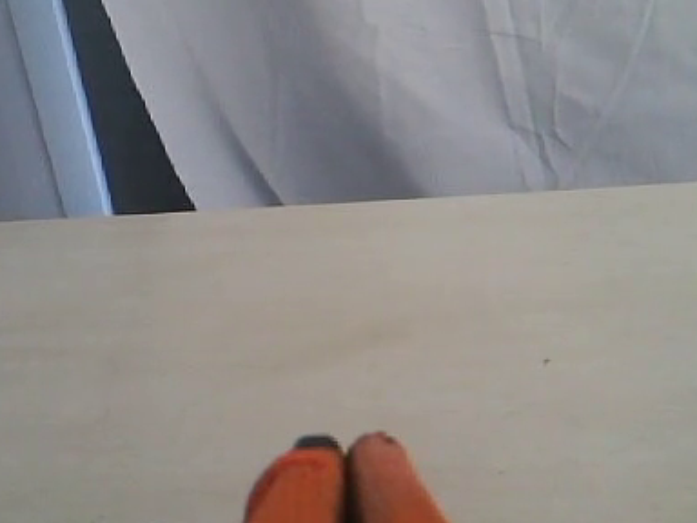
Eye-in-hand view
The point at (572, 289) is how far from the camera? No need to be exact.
55 centimetres
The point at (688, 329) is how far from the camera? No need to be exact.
50 centimetres
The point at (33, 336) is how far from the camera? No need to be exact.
56 centimetres
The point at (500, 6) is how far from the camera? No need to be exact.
76 centimetres
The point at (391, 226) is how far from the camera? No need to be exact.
65 centimetres
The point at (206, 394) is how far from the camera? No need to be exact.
48 centimetres
